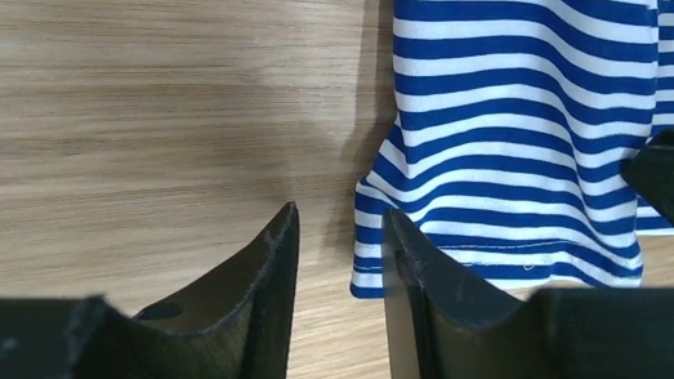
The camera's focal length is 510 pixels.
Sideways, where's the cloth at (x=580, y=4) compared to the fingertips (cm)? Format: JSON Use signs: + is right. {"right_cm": 6.3}
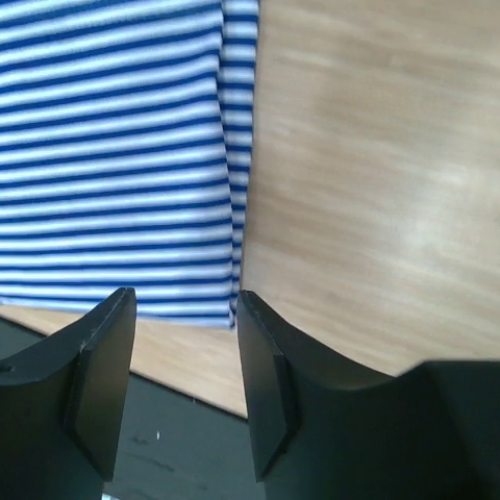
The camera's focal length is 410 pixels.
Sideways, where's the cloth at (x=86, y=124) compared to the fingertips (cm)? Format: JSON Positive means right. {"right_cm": -5.2}
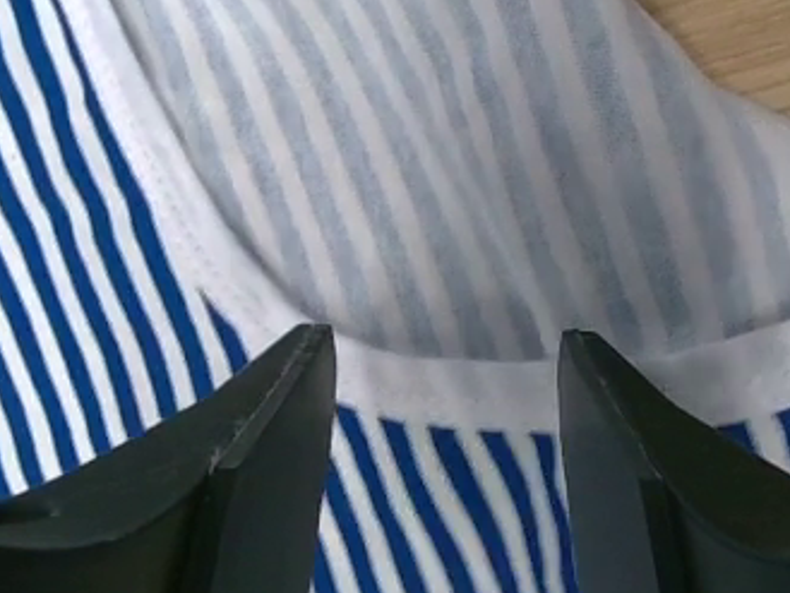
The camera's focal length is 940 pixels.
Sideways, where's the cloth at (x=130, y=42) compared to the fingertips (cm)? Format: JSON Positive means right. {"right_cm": -6.2}
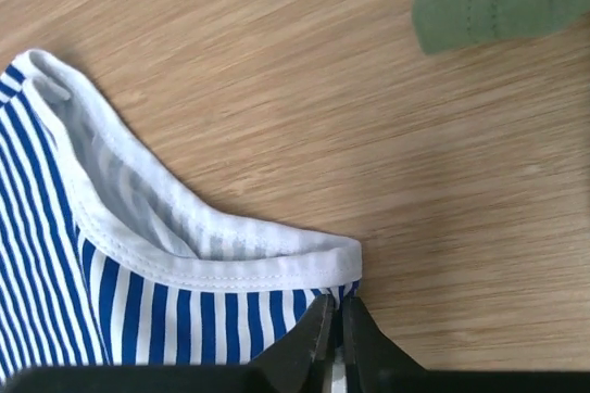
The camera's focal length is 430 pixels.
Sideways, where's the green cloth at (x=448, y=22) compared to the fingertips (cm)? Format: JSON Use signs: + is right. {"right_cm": 3.1}
